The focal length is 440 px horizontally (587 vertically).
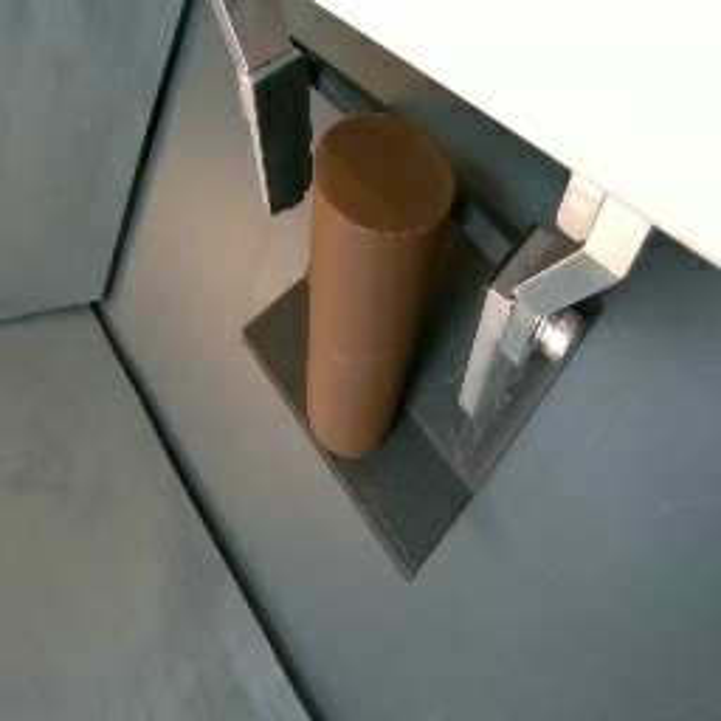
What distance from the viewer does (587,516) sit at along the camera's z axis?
17.5 cm

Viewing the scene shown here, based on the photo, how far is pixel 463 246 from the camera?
0.187 metres

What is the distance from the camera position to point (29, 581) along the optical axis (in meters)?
0.283

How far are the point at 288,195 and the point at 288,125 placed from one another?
0.067 feet

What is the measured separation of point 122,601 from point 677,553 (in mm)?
297

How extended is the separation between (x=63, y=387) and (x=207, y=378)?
129 millimetres

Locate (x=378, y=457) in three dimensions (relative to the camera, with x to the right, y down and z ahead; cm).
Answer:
(1.2, 3.3, 19.8)

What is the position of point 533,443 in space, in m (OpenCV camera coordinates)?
(0.076, 0.026, 0.184)

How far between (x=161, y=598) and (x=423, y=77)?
272mm

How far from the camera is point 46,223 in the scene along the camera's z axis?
322 millimetres

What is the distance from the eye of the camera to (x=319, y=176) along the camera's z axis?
119 millimetres

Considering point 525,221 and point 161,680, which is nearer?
point 525,221

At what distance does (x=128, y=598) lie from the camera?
27.8cm

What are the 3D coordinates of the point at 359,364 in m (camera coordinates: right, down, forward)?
(0.002, 0.001, 0.149)

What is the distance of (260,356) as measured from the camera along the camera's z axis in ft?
0.705

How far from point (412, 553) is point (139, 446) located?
0.731 feet

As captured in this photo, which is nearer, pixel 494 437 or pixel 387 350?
pixel 387 350

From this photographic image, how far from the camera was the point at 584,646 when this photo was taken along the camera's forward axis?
17.9cm

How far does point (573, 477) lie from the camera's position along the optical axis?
177 mm

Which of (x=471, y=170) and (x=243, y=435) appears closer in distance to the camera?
(x=471, y=170)

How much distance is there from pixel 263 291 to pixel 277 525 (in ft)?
0.352

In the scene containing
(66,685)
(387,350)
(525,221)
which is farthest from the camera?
(66,685)

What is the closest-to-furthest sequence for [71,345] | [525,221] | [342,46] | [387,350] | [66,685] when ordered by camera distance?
[387,350]
[525,221]
[342,46]
[66,685]
[71,345]
